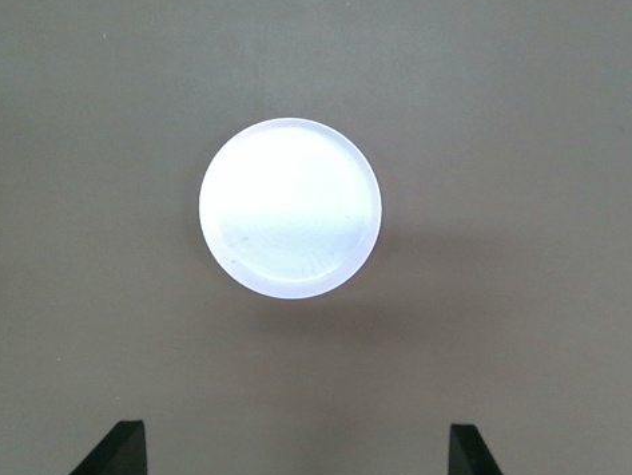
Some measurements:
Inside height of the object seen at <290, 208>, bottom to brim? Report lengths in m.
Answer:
0.014 m
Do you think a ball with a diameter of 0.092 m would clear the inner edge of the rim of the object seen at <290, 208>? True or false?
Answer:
True
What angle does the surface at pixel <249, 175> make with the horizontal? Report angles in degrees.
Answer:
4 degrees
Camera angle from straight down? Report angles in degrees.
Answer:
10 degrees
